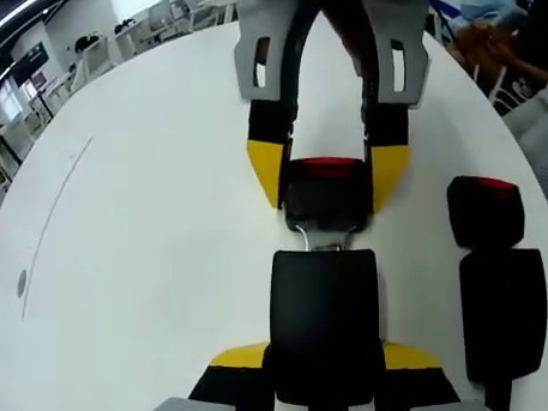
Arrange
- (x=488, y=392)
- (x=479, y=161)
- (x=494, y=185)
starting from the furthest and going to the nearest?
(x=479, y=161), (x=494, y=185), (x=488, y=392)

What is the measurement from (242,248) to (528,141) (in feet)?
0.990

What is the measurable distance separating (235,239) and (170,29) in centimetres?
413.6

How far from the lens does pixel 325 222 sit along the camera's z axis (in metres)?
0.148

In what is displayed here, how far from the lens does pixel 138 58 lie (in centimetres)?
57.6

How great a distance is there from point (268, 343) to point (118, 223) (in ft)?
0.580

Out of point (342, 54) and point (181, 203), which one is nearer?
point (181, 203)

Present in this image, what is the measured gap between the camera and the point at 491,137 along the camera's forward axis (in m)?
0.177

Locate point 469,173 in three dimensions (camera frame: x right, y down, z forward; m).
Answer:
(0.154, -0.029, 0.160)

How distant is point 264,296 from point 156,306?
0.256 ft

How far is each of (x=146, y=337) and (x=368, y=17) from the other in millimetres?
227

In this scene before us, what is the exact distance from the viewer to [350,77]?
25.8cm

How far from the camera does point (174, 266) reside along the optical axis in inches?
6.53

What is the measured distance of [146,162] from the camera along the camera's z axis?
0.237 m

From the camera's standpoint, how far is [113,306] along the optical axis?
0.158 m

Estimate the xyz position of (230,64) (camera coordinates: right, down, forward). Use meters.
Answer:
(-0.073, -0.210, 0.338)

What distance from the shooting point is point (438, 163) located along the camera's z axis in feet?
0.558

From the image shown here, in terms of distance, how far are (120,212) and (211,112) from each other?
139 millimetres

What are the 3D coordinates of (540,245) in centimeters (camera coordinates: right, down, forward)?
(20.0, 2.7, 11.2)

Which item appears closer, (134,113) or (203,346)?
(203,346)

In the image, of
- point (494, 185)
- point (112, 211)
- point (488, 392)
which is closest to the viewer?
point (488, 392)

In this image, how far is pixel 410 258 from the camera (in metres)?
0.136

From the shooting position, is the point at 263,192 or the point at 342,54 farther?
the point at 342,54
